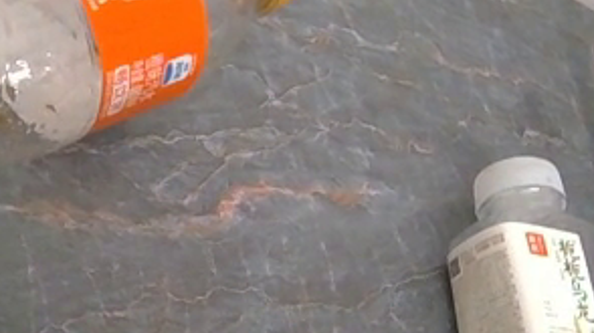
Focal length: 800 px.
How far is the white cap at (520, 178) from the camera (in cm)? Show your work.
True size ≈ 3.8 cm
Edge pixels: (474, 188), (557, 172)
Apparent size = √((557 − 474)² + (188 − 172)²) = 85 px
Distance = focal length × true size ÷ apparent size = 800 × 3.8 ÷ 85 = 35.8 cm
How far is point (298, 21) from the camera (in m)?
0.40
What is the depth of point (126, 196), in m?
0.30
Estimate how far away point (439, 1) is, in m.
0.47
